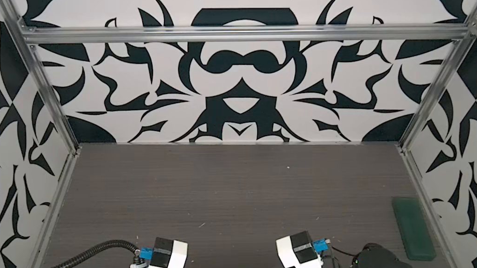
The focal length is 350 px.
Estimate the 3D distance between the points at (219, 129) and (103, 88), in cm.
39.7
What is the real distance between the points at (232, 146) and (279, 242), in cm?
80.5
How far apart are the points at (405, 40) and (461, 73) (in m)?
0.193
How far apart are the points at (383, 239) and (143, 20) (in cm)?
90.0
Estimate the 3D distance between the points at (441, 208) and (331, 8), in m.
0.690
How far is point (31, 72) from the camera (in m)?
1.014
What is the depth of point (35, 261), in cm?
100.6
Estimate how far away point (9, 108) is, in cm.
92.5
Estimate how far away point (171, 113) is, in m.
1.175
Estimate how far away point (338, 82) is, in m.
1.095
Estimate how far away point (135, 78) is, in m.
1.071
